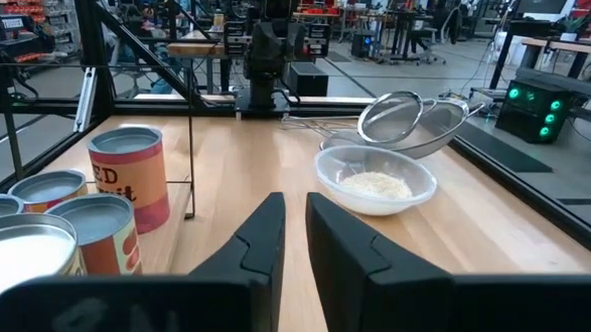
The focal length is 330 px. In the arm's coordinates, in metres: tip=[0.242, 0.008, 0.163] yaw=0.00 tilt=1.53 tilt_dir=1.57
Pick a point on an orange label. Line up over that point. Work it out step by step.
Orange label: pixel (133, 180)
Going straight down, the gripper lands: below the picture
Error right in the picture ≈ -0.125 m
Error up in the picture ≈ 0.155 m
Picture right, in the arm's axes = (cos(yaw), sin(yaw)) = (cos(0.00), sin(0.00)) = (1.000, 0.000)
Picture up, in the arm's axes = (-sin(yaw), cos(yaw)) = (0.000, 1.000)
Move = error right · picture right + error up · picture up = -0.125 · (1.000, 0.000) + 0.155 · (0.000, 1.000) = (-0.125, 0.155) m
New position = tip + move = (0.242, 0.008) + (-0.125, 0.155) = (0.117, 0.163) m
Length of the move = √((-0.125)² + 0.155²) = 0.199 m
Already lined up (within 0.02 m)? 0.199 ≥ 0.02, so no
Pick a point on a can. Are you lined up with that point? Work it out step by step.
Can: pixel (126, 150)
Going straight down, the gripper lands: below the picture
Error right in the picture ≈ -0.137 m
Error up in the picture ≈ 0.177 m
Picture right, in the arm's axes = (cos(yaw), sin(yaw)) = (cos(0.00), sin(0.00)) = (1.000, 0.000)
Picture up, in the arm's axes = (-sin(yaw), cos(yaw)) = (0.000, 1.000)
Move = error right · picture right + error up · picture up = -0.137 · (1.000, 0.000) + 0.177 · (0.000, 1.000) = (-0.137, 0.177) m
New position = tip + move = (0.242, 0.008) + (-0.137, 0.177) = (0.105, 0.185) m
Length of the move = √((-0.137)² + 0.177²) = 0.224 m
Lined up (within 0.02 m)? 0.224 ≥ 0.02, so no
